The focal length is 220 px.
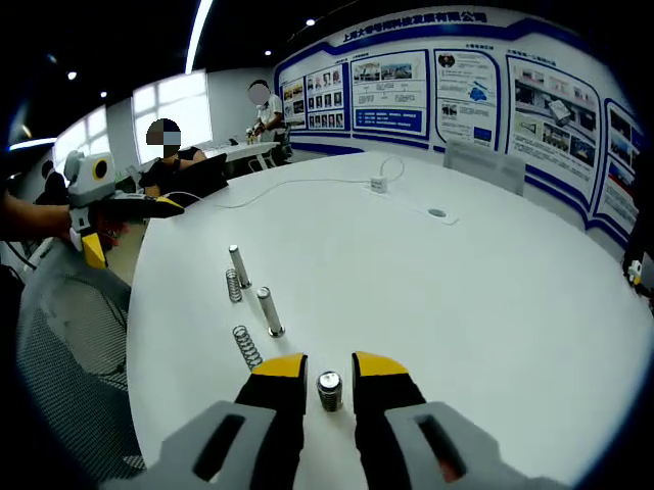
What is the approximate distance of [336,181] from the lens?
24.62 inches

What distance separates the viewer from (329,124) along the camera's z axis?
9.580 feet

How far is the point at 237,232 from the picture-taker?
1.248ft

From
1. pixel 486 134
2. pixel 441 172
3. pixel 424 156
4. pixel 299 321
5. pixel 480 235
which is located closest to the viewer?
pixel 299 321

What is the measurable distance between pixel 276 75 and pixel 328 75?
1.894 m

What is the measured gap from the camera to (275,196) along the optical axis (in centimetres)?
53.5

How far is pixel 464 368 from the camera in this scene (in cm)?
15.3

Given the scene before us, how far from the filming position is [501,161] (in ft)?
2.263

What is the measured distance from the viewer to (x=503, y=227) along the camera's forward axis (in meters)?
0.379

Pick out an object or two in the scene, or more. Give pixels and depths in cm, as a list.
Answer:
- short upright metal pin (329, 390): 10.5 cm

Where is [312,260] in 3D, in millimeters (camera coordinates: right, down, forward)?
(-26, 11, 301)

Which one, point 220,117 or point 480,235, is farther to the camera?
point 220,117

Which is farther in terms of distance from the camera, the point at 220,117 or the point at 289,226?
the point at 220,117

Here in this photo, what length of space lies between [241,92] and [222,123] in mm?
795

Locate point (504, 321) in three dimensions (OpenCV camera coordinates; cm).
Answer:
(20.8, 8.2, 18.7)

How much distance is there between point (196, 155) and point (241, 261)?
110.5 centimetres

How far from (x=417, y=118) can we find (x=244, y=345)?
2451 mm

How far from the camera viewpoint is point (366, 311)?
0.731 feet
